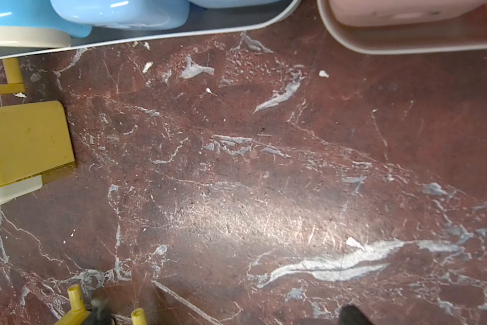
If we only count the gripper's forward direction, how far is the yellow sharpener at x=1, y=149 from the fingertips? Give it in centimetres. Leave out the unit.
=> 12.5
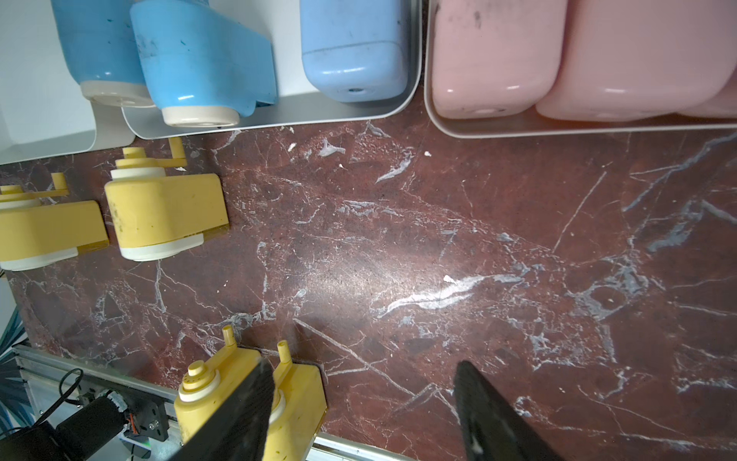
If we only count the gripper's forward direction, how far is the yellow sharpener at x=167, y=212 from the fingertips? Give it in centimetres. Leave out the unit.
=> 13.8
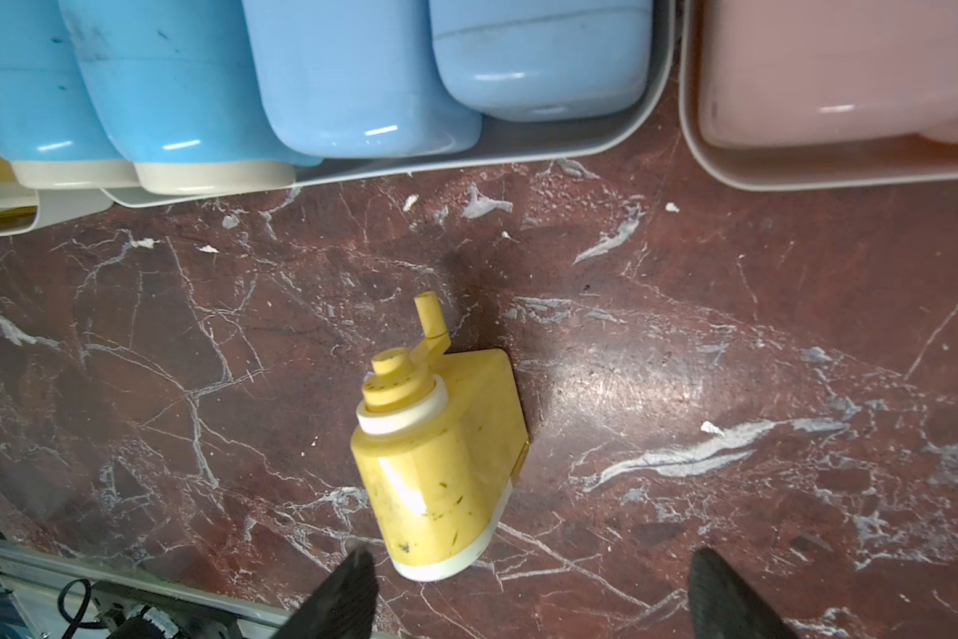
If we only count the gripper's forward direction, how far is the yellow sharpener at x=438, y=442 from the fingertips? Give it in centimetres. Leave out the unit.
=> 5.8
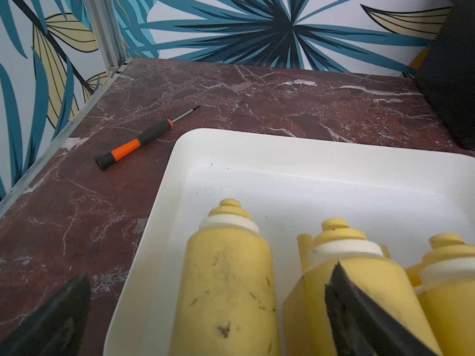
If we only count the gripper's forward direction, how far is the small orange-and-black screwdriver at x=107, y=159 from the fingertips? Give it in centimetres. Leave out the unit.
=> 16.1
